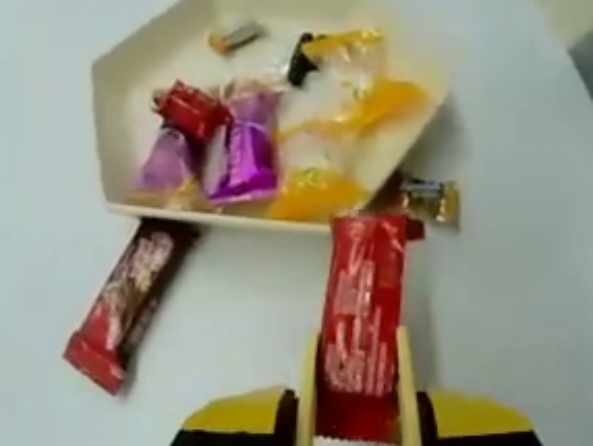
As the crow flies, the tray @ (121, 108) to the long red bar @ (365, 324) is 20.8 centimetres.
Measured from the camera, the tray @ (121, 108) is 26.0 centimetres away.
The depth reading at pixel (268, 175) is 21.9 centimetres.
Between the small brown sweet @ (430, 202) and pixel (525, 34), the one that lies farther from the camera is pixel (525, 34).
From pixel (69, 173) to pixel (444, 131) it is 23.7 centimetres.
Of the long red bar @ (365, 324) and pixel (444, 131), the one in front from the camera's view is the long red bar @ (365, 324).
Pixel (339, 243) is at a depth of 16.3 centimetres.
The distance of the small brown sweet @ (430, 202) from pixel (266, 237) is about 8.7 centimetres.
